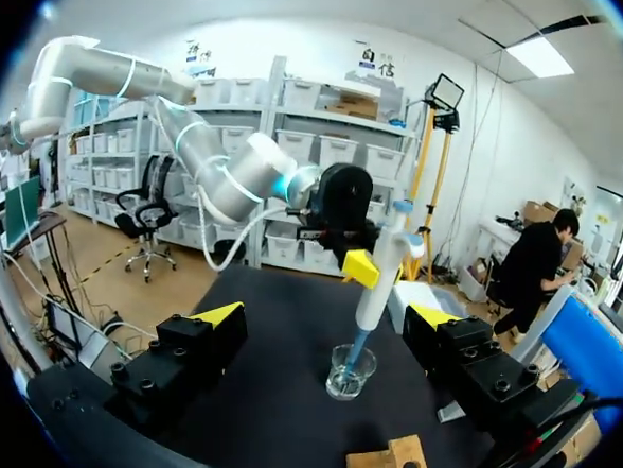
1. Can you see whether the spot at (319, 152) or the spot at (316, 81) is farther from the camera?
spot at (319, 152)
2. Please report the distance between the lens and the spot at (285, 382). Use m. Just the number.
0.31
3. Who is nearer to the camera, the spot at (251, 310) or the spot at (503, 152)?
spot at (251, 310)
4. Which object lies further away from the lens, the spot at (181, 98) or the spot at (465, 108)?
spot at (465, 108)
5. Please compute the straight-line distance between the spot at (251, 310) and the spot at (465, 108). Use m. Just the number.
2.66
